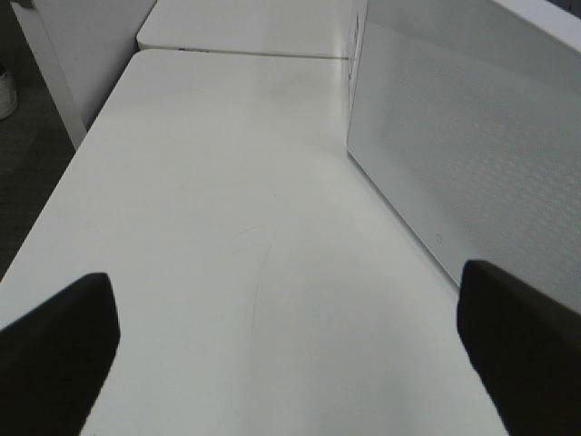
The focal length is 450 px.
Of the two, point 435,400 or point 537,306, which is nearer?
point 537,306

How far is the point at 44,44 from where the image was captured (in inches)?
21.22

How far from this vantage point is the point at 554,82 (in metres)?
0.28

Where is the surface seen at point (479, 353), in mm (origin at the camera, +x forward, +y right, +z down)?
(112, 47, 39)

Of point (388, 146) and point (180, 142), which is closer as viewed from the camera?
point (388, 146)

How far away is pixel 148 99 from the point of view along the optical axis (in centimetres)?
65.3

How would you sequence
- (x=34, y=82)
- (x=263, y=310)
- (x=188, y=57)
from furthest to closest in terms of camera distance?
1. (x=34, y=82)
2. (x=188, y=57)
3. (x=263, y=310)

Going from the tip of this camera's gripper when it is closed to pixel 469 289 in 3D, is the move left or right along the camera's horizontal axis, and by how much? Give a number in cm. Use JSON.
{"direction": "right", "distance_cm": 4.6}

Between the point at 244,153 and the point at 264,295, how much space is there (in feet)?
0.69

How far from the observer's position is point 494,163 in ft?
1.15

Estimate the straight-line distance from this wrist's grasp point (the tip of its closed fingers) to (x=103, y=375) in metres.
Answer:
0.05

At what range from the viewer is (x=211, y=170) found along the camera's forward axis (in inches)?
21.85

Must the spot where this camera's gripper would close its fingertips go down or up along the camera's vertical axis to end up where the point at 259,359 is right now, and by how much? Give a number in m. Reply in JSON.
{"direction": "down", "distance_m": 0.109}

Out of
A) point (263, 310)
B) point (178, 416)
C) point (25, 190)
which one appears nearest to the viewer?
point (178, 416)

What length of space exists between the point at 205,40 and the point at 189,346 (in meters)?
0.54

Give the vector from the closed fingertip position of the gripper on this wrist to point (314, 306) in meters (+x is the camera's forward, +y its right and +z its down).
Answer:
(0.309, 0.025, 0.072)

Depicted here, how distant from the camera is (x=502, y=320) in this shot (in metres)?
0.10

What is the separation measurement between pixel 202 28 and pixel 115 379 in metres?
0.61

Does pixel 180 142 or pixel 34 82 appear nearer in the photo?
pixel 180 142

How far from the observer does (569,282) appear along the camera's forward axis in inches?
12.45

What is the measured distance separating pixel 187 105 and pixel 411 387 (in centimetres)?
46.6

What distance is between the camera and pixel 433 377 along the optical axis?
0.39 metres

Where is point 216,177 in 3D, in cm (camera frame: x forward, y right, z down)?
(54.7, -8.8, -2.5)

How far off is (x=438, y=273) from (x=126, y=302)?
30.8 centimetres

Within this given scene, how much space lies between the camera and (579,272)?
0.31m

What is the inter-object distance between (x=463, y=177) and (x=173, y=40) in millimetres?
562

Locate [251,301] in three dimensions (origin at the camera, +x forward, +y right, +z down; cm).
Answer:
(43.2, -3.6, 9.9)
